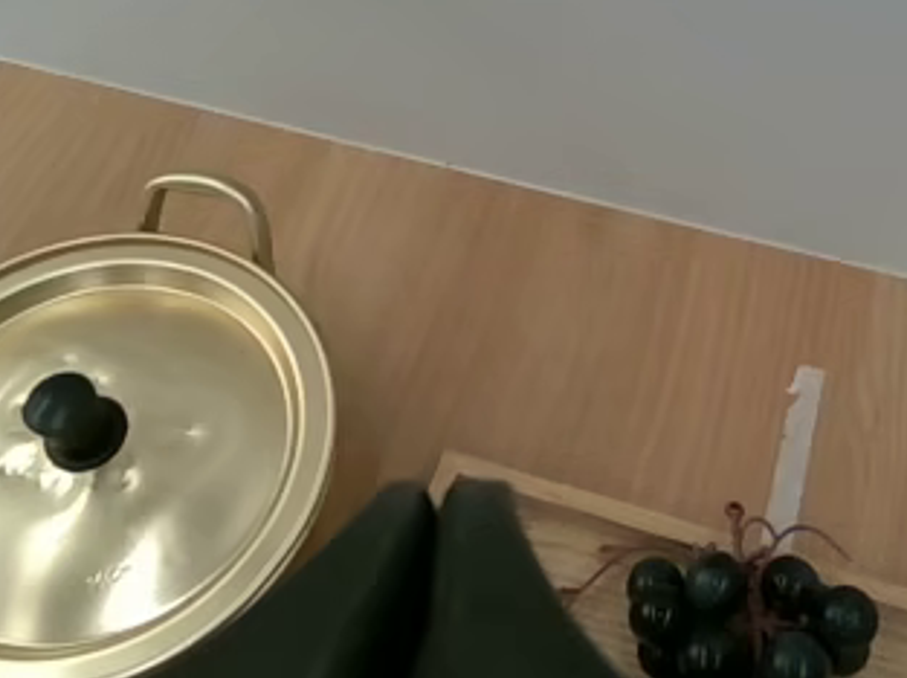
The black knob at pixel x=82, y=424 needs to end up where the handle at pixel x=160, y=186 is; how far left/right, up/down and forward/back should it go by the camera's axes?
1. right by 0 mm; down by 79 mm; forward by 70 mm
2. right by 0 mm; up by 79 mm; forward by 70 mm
2
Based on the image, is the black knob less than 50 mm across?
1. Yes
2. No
1
